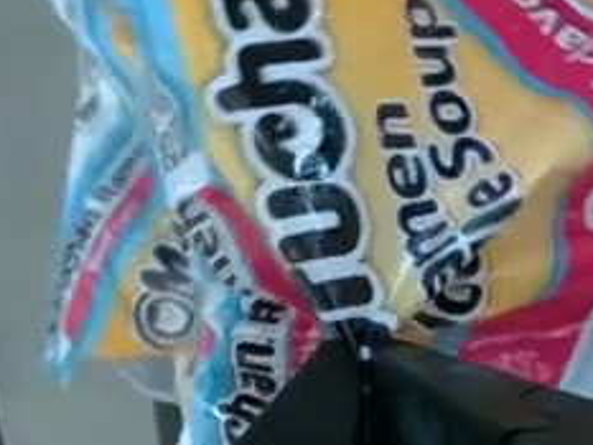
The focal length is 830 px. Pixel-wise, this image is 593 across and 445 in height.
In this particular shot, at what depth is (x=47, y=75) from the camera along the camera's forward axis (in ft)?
4.501

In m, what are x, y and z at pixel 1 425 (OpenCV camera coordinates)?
(-0.595, 0.410, 1.639)

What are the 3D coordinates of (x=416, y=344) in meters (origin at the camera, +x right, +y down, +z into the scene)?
(0.015, 0.016, 0.107)

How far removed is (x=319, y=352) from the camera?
9.8cm

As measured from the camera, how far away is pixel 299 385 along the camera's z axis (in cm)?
8.8

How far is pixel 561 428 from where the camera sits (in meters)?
0.068

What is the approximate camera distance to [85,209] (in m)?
0.226

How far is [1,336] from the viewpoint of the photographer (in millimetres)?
1580

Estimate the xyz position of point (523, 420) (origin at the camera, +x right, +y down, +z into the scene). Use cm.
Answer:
(1.9, 1.7, 6.9)

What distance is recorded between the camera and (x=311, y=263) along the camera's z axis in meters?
0.108

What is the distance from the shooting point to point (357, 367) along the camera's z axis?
9.5 centimetres

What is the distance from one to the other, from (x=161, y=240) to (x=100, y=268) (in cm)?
1.9

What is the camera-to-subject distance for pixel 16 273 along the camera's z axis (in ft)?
4.986
